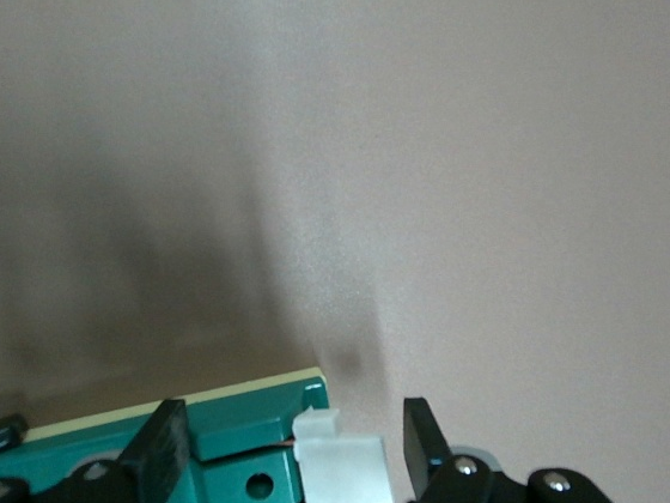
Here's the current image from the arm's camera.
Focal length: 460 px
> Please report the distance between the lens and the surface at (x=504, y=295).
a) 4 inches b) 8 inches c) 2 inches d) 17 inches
b
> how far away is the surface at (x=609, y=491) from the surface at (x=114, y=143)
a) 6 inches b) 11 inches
b
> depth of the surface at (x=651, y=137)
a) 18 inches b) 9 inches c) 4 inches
b
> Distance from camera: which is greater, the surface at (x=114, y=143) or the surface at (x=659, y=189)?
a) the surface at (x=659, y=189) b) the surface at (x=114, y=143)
a
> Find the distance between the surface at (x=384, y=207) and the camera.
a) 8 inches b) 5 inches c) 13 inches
a
